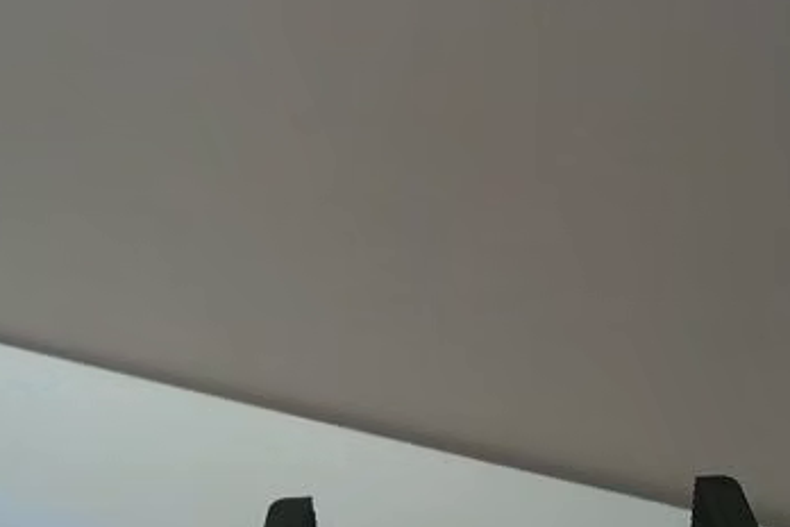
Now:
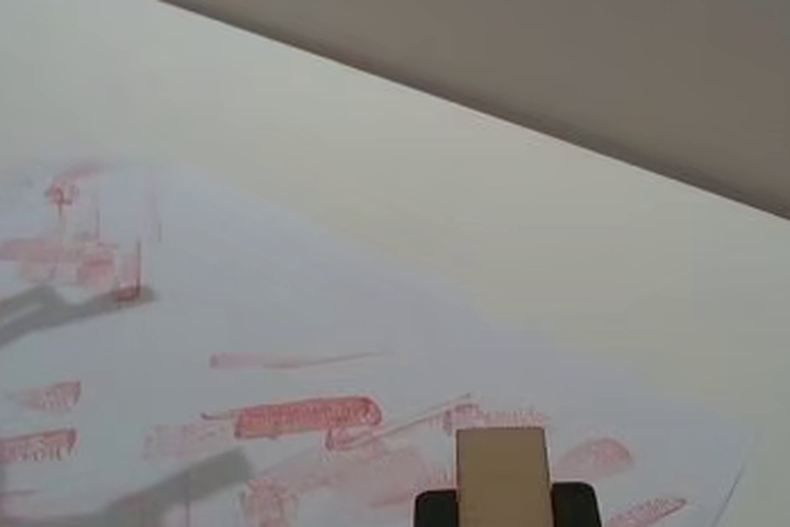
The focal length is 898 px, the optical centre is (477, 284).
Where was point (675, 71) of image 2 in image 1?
[352, 358]
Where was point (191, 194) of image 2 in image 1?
out of view
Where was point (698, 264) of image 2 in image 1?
[379, 501]
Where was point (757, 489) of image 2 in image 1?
out of view
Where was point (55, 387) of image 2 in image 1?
out of view
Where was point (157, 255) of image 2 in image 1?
out of view
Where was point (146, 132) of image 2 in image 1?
out of view
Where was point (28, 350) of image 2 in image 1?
out of view
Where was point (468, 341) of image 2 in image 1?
out of view
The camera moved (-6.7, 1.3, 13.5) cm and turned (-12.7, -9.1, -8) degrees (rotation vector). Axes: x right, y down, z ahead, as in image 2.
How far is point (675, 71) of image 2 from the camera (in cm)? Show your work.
Match in image 1: (352, 358)
Lens distortion: small
With the camera's turn undone = (352, 358) rotated by (12.7, 9.1, 8) degrees = (500, 150)
Shift in x = 500 - 675 = -175 px
Pixels from centre = 500 - 477 = 23 px
Depth = (focal length * move right - pixels from centre * move ahead) / shift = (898 * (-6.7) - 23 * 13.5) / (-175) = (-6016.6 - 310.5) / (-175) = -6327.1 / (-175) = 36.2 cm
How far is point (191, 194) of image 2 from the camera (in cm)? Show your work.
Match in image 1: out of view, so can't triangulate
Depth by eye ≈ 35.2 cm
